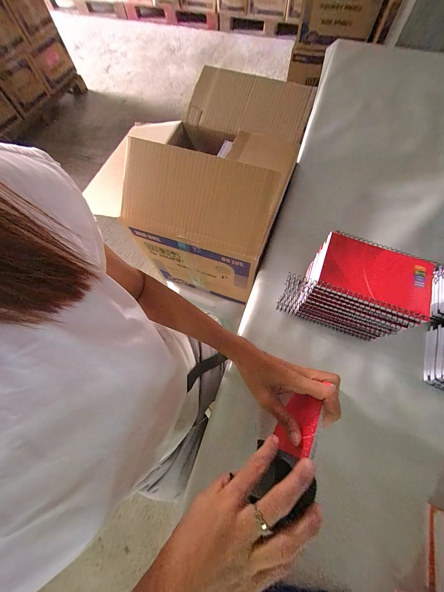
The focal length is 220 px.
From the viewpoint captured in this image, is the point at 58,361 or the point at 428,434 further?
the point at 428,434

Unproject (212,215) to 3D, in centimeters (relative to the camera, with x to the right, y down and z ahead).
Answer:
(-1.6, -14.2, 37.9)

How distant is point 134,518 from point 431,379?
4.056 feet

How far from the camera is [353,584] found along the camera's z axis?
271 millimetres

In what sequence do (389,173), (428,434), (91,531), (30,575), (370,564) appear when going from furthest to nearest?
(389,173), (428,434), (370,564), (91,531), (30,575)

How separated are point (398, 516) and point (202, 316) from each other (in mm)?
362

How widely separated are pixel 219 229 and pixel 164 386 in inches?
10.18

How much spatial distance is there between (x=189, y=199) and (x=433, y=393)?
0.495 meters

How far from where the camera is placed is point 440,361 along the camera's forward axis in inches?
13.00

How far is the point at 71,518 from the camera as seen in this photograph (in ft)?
0.618

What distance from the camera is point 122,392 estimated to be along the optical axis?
225mm

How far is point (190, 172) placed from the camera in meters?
0.358

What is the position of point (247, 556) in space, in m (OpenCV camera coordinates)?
(0.021, 0.210, 0.187)

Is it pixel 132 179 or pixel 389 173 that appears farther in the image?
pixel 389 173

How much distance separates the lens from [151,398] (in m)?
0.268

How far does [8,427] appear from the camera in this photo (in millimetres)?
145

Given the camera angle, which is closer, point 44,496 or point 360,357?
point 44,496

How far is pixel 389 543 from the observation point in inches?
11.08

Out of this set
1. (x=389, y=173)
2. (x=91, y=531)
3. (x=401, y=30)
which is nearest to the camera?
(x=91, y=531)

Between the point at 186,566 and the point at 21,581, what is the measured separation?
116mm

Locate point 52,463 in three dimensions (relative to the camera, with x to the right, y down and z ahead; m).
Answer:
(-0.127, 0.124, 0.173)

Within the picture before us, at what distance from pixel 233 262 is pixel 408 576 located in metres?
0.469

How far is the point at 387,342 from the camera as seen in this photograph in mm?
367
